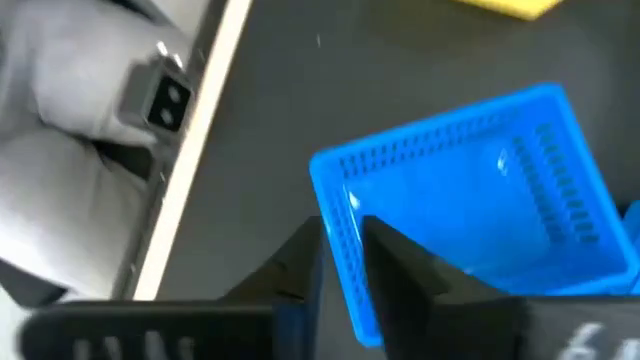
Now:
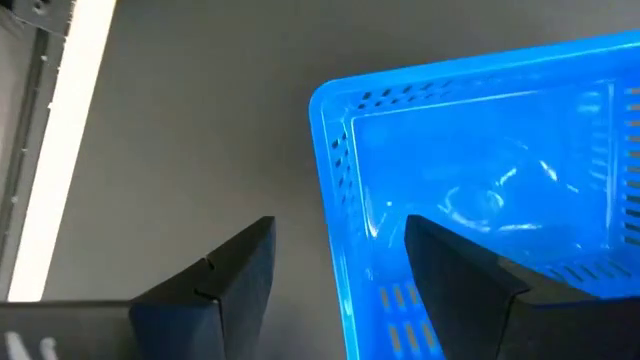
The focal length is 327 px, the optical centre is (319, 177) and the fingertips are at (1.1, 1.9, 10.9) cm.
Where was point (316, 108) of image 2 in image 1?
[315, 170]
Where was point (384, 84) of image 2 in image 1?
[356, 149]
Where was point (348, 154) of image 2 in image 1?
[344, 209]
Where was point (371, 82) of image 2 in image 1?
[349, 150]
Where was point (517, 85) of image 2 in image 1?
[444, 144]
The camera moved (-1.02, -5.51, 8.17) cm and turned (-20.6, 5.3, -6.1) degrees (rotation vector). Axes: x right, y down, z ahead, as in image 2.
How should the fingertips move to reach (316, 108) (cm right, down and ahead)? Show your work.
In image 1: (315, 170)
Lens distortion: small
Corrected for the turn = (315, 170) rotated by (20.6, -5.3, 6.1) degrees = (290, 44)
Shift in y = 44 - 108 = -64 px
Pixels from centre = 44 - 177 = -133 px
Depth = (focal length * move down - pixels from centre * move ahead) / shift = (327 * (-5.51) - (-133) * 8.17) / (-64) = (-1801.77 - (-1086.61)) / (-64) = -715.16 / (-64) = 11.2 cm
Right of the camera = (x - centre x) * depth / focal length = (316 - 319) * 11.2 / 327 = -0.1 cm
Down from the camera = (y - centre y) * depth / focal length = (108 - 177) * 11.2 / 327 = -2.4 cm
Offset = (right, down, depth) - fingertips = (-0.1, -2.4, 11.2) - (1.1, 1.9, 10.9) = (-1.2, -4.3, 0.3) cm
Between the fingers? no
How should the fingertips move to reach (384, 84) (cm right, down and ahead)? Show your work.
In image 1: (356, 149)
Lens distortion: small
Corrected for the turn = (356, 149) rotated by (20.6, -5.3, 6.1) degrees = (337, 25)
Shift in y = 25 - 84 = -59 px
Pixels from centre = 25 - 177 = -152 px
Depth = (focal length * move down - pixels from centre * move ahead) / shift = (327 * (-5.51) - (-152) * 8.17) / (-59) = (-1801.77 - (-1241.84)) / (-59) = -559.93 / (-59) = 9.5 cm
Right of the camera = (x - centre x) * depth / focal length = (384 - 319) * 9.5 / 327 = 1.9 cm
Down from the camera = (y - centre y) * depth / focal length = (84 - 177) * 9.5 / 327 = -2.7 cm
Offset = (right, down, depth) - fingertips = (1.9, -2.7, 9.5) - (1.1, 1.9, 10.9) = (0.8, -4.6, -1.4) cm
Between the fingers? no
